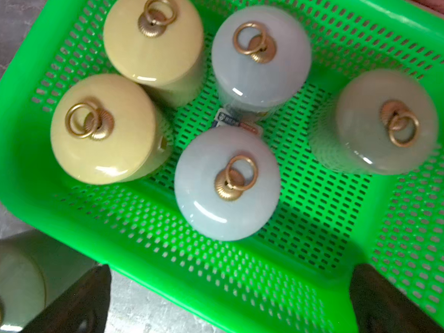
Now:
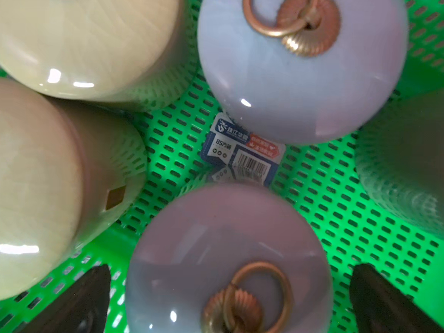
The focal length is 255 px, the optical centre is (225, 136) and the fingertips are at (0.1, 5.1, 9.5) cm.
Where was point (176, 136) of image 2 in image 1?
[192, 123]
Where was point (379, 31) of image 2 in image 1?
[294, 52]
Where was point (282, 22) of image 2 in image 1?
[250, 48]
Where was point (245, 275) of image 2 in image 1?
[235, 160]
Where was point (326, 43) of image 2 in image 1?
[270, 57]
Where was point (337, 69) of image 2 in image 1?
[275, 69]
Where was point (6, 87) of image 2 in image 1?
[120, 77]
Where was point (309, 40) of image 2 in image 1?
[262, 56]
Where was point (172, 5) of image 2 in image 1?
[199, 42]
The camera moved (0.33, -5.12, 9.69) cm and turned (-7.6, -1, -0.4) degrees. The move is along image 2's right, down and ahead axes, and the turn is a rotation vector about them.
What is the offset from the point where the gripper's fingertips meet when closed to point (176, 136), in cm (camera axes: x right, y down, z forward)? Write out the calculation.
Same point in image 1: (192, 123)
Lens distortion: small
Corrected for the turn = (192, 123) rotated by (7.6, 1, 0.4) degrees = (196, 88)
Shift in y = 88 - 136 = -48 px
Pixels from centre = 88 - 136 = -48 px
Depth = (focal length × move down - pixels from centre × move ahead) / shift = (255 × (-5.12) - (-48) × 9.69) / (-48) = (-1305.6 - (-465.12)) / (-48) = -840.48 / (-48) = 17.5 cm
Right of the camera = (x - centre x) × depth / focal length = (176 - 225) × 17.5 / 255 = -3.4 cm
Down from the camera = (y - centre y) × depth / focal length = (136 - 136) × 17.5 / 255 = 0.0 cm
From the fingertips = (right, down, depth) - fingertips = (-3.4, 0.0, 17.5) - (0.1, 5.1, 9.5) = (-3.5, -5.1, 8.0) cm
Would the fingertips close on that exact spot? no
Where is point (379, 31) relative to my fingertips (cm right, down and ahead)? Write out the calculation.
Same point in image 1: (294, 52)
Lens distortion: small
Corrected for the turn = (294, 52) rotated by (7.6, 1, 0.4) degrees = (304, 13)
Shift in x = 304 - 379 = -75 px
Pixels from centre = 304 - 225 = 79 px
Depth = (focal length × move right - pixels from centre × move ahead) / shift = (255 × 0.33 - 79 × 9.69) / (-75) = (84.15 - 765.51) / (-75) = -681.36 / (-75) = 9.1 cm
Right of the camera ≈ 5.5 cm
Down from the camera ≈ -3.5 cm
From the fingertips = (right, down, depth) - fingertips = (5.5, -3.5, 9.1) - (0.1, 5.1, 9.5) = (5.4, -8.6, -0.4) cm
Would the fingertips close on that exact spot? no
